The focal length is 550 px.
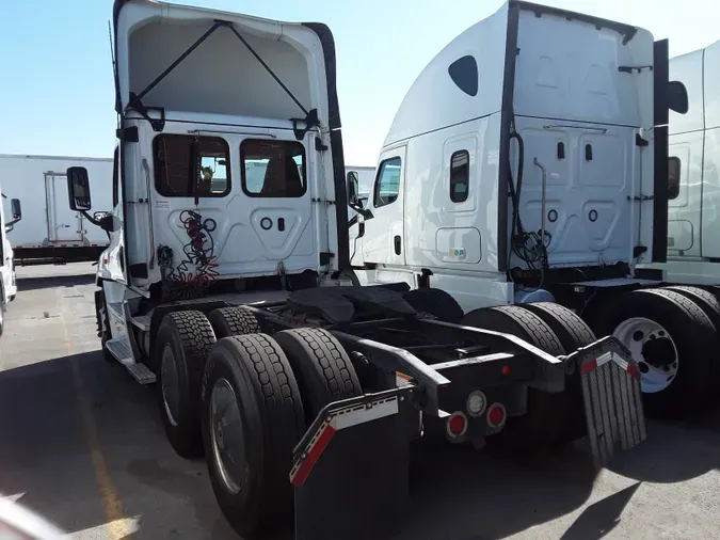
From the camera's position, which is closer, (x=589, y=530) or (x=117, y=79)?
(x=589, y=530)

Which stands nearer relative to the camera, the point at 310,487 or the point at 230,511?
the point at 310,487

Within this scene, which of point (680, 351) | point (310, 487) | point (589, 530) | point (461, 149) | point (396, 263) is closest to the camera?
point (310, 487)

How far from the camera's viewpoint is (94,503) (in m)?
3.59

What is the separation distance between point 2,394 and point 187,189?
120 inches

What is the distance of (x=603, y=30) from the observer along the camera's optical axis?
609 cm

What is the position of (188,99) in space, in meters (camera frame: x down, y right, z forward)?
(-1.86, -1.87, 6.06)

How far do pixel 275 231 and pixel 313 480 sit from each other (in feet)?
13.0

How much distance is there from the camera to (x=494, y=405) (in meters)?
3.24

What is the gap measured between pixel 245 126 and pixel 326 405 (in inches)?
154

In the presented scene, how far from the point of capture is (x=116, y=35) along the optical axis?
500 centimetres

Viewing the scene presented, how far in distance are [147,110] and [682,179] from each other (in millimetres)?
6191

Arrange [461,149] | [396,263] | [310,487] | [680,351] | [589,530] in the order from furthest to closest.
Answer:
1. [396,263]
2. [461,149]
3. [680,351]
4. [589,530]
5. [310,487]

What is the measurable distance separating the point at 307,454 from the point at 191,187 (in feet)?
12.9

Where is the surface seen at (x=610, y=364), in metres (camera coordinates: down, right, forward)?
(0.58, 1.53, 3.39)

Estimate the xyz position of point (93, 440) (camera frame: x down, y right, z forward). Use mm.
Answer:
(1433, -2247, 4676)

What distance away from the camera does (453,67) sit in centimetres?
619

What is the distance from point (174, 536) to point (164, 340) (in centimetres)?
178

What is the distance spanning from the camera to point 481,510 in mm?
3363

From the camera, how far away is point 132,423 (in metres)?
5.09

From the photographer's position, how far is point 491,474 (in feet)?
12.6

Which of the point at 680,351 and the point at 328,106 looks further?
the point at 328,106

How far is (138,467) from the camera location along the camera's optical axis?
412cm
